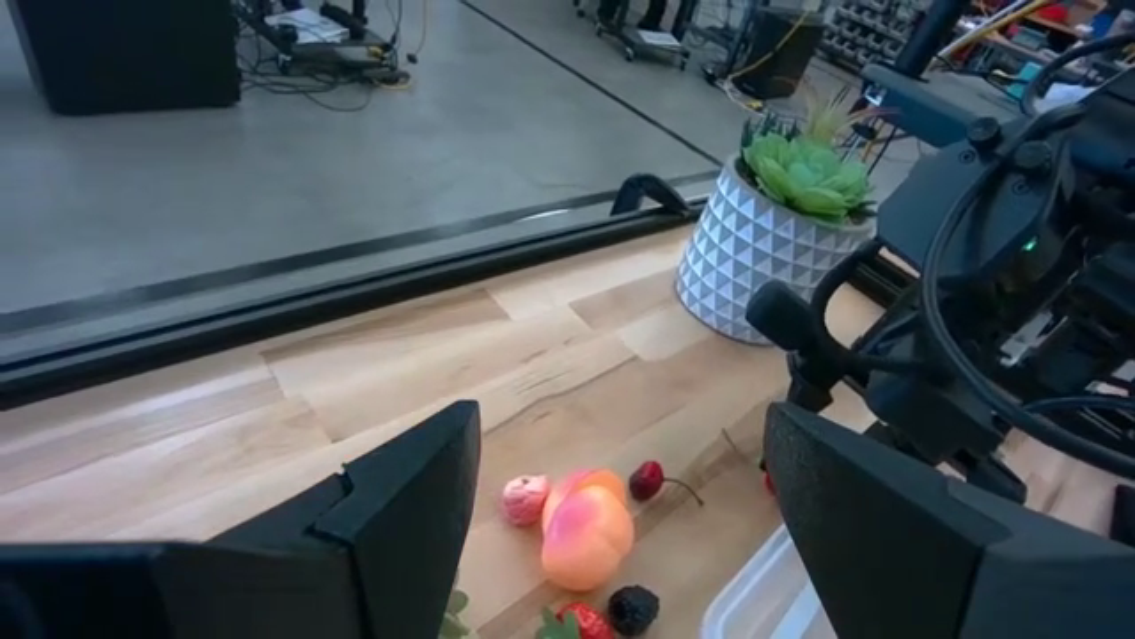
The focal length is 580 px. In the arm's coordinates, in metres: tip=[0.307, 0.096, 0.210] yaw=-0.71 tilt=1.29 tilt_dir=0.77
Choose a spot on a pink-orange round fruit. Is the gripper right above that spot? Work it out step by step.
Pink-orange round fruit: pixel (589, 529)
Spot straight below the gripper: below the image
Error right in the image ≈ 0.055 m
Error up in the image ≈ 0.101 m
Image right, in the arm's axes = (cos(yaw), sin(yaw)) = (cos(-0.71), sin(-0.71)) = (0.758, -0.652)
Image up, in the arm's axes = (-sin(yaw), cos(yaw)) = (0.652, 0.758)
Move = error right * image right + error up * image up = 0.055 * (0.758, -0.652) + 0.101 * (0.652, 0.758) = (0.108, 0.041) m
Target = tip + move = (0.307, 0.096) + (0.108, 0.041) = (0.415, 0.137) m
Distance to move = sqrt(0.108^2 + 0.041^2) = 0.116 m
Lined up (within 0.02 m)? 0.116 >= 0.02, so no
